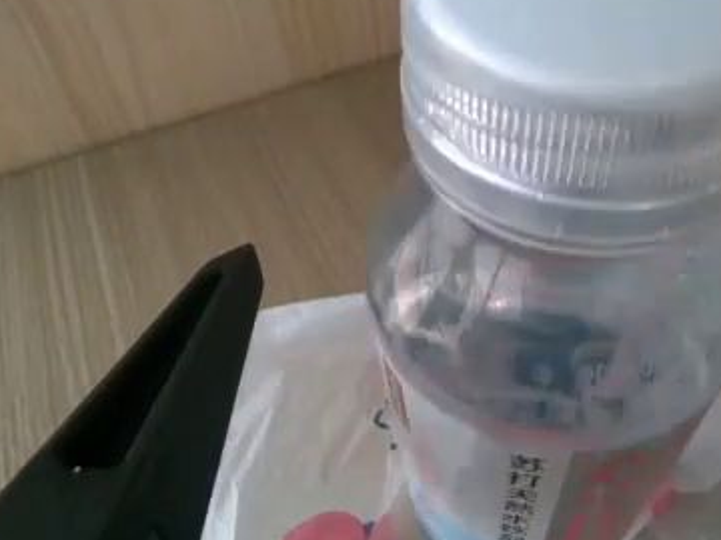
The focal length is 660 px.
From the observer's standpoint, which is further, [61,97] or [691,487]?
[61,97]

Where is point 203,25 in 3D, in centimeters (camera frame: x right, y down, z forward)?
(-7.9, -12.7, 36.0)

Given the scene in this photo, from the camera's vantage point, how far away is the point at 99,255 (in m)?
0.328

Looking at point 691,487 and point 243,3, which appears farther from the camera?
point 243,3

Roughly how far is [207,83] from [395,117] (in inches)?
4.13

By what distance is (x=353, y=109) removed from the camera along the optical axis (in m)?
0.378

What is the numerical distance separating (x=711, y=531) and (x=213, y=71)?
0.330 metres

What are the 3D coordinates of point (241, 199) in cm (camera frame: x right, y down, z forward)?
(-5.8, -3.5, 34.2)

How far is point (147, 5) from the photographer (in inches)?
13.63

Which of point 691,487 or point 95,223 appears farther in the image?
point 95,223

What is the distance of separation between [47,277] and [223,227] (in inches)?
3.17

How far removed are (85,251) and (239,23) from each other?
0.468 feet

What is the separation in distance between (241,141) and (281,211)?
6.1 cm

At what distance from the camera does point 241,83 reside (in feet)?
1.271

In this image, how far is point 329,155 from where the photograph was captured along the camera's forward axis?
35.6 cm

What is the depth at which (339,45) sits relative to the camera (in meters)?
0.390

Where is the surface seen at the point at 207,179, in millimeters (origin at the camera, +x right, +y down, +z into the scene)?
(-77, -46, 354)

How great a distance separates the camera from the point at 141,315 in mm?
302

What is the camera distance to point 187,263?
31.7 centimetres

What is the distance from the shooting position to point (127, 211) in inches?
13.59

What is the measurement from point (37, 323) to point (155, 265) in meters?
0.054
